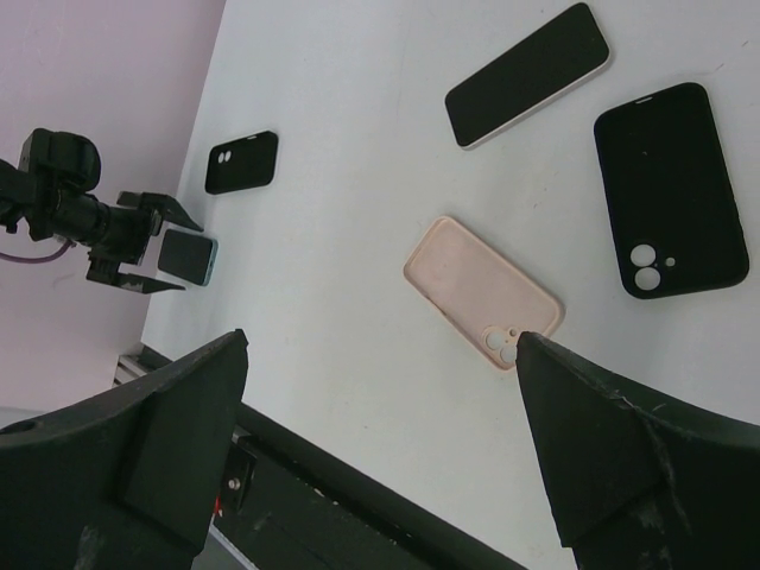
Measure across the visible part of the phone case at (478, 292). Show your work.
Real size: about 7.4 cm
Edge pixels: (451, 323), (507, 261)
Size in pixels = sqrt((507 - 451)^2 + (323 - 261)^2) = 84 px
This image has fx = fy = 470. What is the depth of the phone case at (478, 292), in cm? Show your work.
Depth = focal length * real size / size in pixels = 470 * 7.4 / 84 = 41.4 cm
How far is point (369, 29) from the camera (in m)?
0.552
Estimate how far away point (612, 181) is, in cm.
35.5
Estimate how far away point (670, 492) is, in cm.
7.0
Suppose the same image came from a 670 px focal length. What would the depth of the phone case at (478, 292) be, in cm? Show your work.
Depth = focal length * real size / size in pixels = 670 * 7.4 / 84 = 59.0 cm
